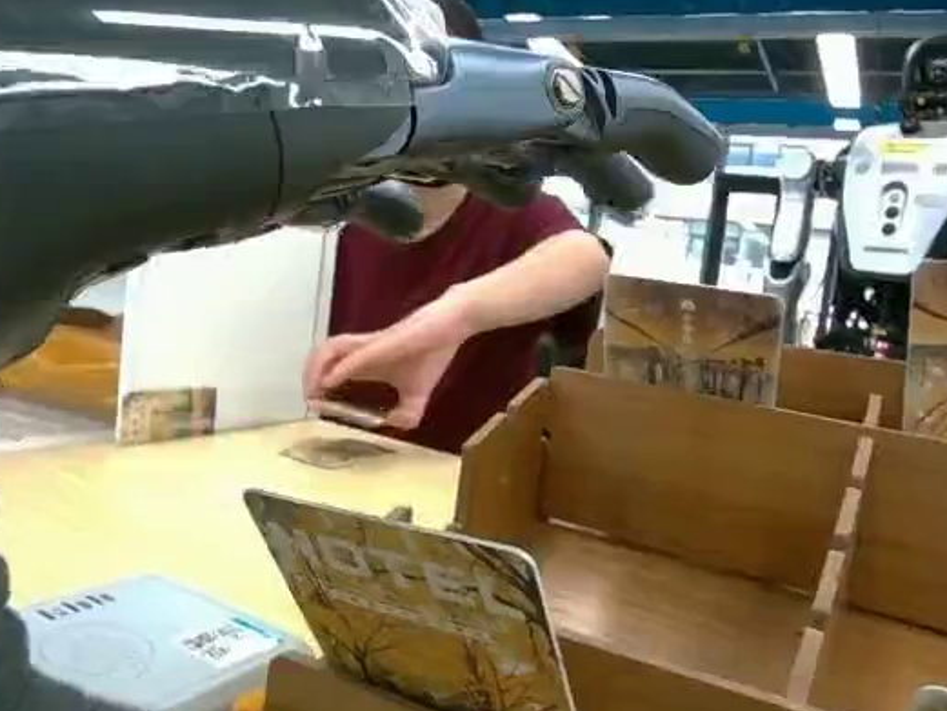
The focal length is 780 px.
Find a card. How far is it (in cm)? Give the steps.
Location: (695, 335)
Opposite edges: (605, 328), (780, 352)
Span in pixels = sqrt((780 - 605)**2 + (352 - 328)**2) = 177 px
Real span ~ 5.1 cm
Depth = focal length * real span / span in pixels = 780 * 5.1 / 177 = 22.5 cm
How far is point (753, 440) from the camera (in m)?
0.218
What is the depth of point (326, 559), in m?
0.124
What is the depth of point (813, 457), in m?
0.211
